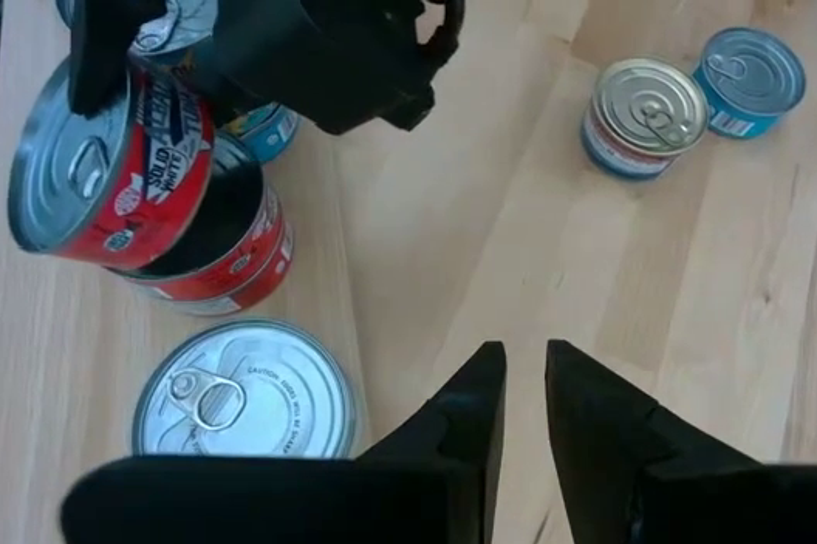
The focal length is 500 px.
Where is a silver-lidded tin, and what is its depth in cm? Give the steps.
Location: (248, 410)
Edges: (144, 388), (350, 388)
Size in the image = 350 - 144 = 206 px
Real size ≈ 8.4 cm
Depth = focal length · real size / size in the image = 500 · 8.4 / 206 = 20.4 cm
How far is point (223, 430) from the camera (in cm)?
20.7
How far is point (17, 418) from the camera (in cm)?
25.3
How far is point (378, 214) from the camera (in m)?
0.356
